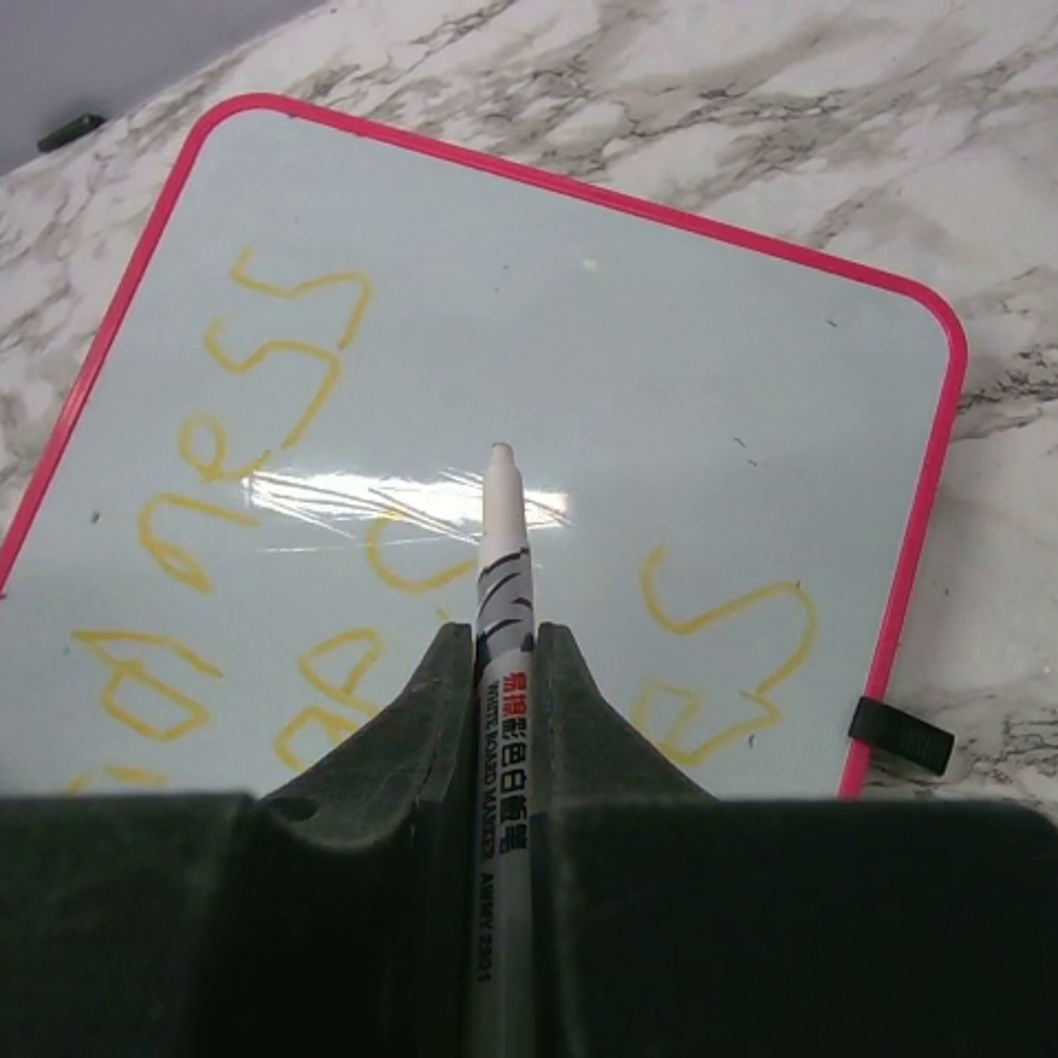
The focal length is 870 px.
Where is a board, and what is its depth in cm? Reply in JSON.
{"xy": [355, 303], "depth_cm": 29.5}
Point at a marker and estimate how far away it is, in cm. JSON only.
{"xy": [503, 948], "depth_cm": 9.4}
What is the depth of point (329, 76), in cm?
57.3
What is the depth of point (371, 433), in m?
0.285
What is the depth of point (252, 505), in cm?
28.1
